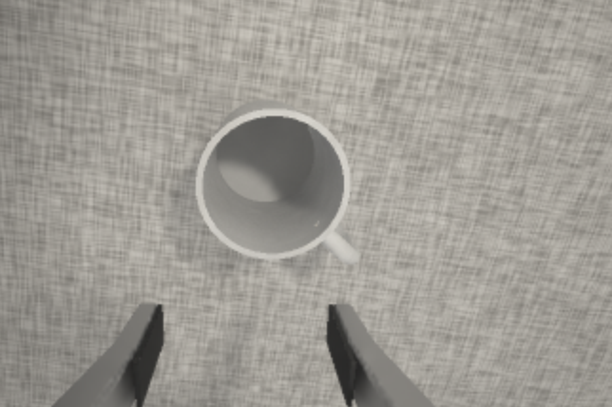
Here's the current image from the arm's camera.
**Does the end effector have to travel left to line up with the mug at 276,183? Write 1 for yes and 0 for no.**
0

**Does the end effector have to travel left to line up with pixel 396,251? Write 1 for yes and 0 for no.**
0

**Does the end effector have to travel left to line up with pixel 97,291? Write 1 for yes and 0 for no.**
1

